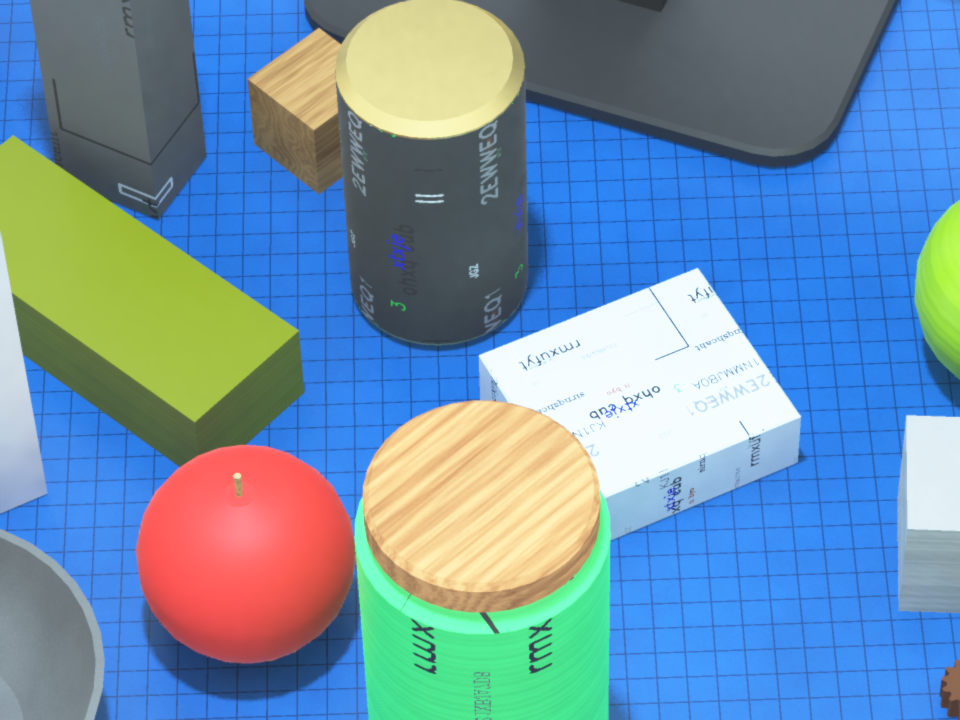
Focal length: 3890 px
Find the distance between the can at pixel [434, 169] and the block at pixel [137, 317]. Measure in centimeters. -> ~13cm
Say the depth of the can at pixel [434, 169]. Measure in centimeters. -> ~135cm
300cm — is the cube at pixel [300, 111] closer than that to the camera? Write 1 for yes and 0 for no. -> 1
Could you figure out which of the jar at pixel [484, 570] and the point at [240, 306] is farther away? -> The point at [240, 306]
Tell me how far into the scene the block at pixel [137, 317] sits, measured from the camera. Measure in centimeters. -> ~139cm
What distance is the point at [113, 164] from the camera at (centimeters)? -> ~145cm
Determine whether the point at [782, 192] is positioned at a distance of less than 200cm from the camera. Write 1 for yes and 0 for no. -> 1
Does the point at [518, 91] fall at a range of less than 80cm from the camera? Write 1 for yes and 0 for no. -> 0
